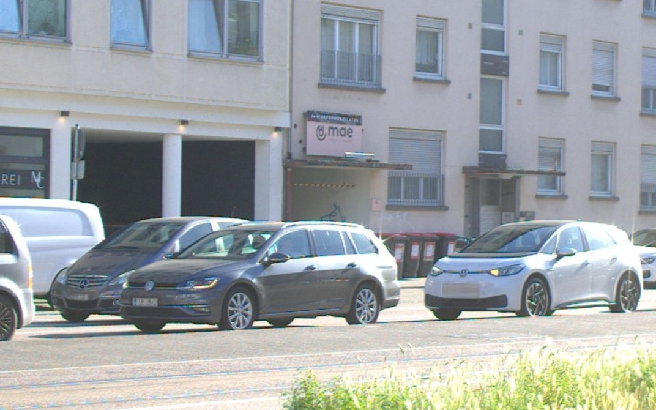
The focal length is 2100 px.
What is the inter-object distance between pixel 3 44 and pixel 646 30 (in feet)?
78.4

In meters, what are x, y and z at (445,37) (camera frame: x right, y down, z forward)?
(2.90, -4.12, 51.87)

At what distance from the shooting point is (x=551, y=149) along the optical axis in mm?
54747

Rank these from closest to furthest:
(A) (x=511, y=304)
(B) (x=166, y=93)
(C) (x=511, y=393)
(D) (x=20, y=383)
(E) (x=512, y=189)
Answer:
(C) (x=511, y=393), (D) (x=20, y=383), (A) (x=511, y=304), (B) (x=166, y=93), (E) (x=512, y=189)

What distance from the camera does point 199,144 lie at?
44.7 metres

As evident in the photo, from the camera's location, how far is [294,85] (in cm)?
4616

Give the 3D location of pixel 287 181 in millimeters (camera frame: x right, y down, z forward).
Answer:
(-910, -526, 46863)

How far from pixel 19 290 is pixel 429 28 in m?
27.9

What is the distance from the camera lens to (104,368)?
18.9 meters

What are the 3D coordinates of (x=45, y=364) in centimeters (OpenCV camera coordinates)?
(-260, 146, 1933)

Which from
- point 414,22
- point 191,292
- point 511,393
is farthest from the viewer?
point 414,22

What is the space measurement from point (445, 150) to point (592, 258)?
19147 mm

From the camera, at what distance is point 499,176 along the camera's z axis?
176 feet

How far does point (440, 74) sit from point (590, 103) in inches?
258

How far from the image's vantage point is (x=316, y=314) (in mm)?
28307

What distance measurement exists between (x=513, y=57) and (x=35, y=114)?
16.2 metres

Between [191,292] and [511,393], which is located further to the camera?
[191,292]

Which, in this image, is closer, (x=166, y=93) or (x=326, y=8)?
(x=166, y=93)

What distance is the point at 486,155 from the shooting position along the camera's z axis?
172 ft

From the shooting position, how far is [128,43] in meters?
42.4

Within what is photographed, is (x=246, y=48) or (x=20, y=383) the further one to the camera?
(x=246, y=48)

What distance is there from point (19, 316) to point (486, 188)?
30.1 metres

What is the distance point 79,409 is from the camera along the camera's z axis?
15.0 metres
